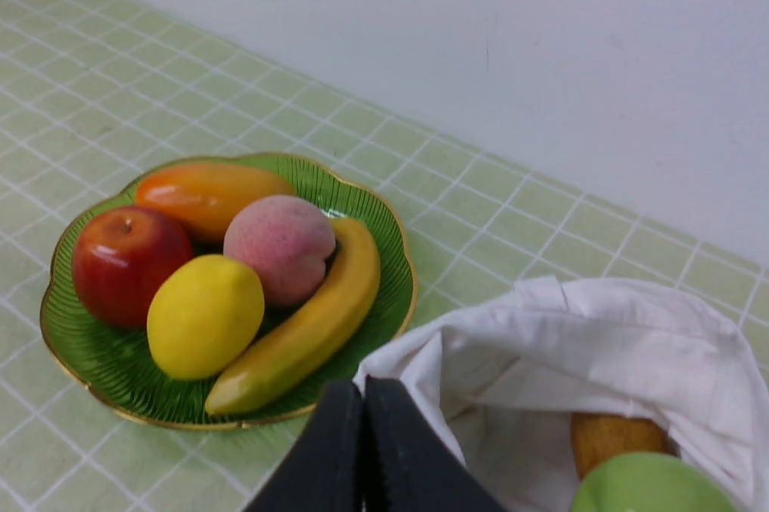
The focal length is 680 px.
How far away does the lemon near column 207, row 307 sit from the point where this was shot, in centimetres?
approximately 39.8 cm
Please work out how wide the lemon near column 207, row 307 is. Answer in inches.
approximately 3.2 in
